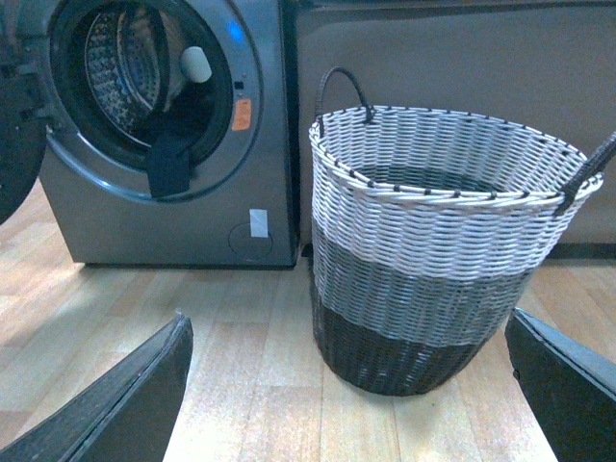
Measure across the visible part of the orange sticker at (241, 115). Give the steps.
Actual span ≈ 6.1 cm
Edge pixels: (241, 130), (243, 99)
Span in pixels = sqrt((243 - 241)^2 + (130 - 99)^2) = 31 px
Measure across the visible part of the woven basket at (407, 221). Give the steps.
Actual span ≈ 54.2 cm
Edge pixels: (402, 394), (469, 113)
Span in pixels = sqrt((469 - 402)^2 + (394 - 113)^2) = 289 px
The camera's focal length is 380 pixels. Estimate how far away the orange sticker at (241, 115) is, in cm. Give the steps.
Distance from the camera = focal length * actual span / span in pixels = 380 * 6.1 / 31 = 74.8 cm
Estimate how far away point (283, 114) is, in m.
0.78
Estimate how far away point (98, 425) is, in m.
0.06
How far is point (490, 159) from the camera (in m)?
0.75
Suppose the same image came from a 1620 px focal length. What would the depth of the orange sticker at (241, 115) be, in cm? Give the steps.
Distance from the camera = focal length * actual span / span in pixels = 1620 * 6.1 / 31 = 318.8 cm
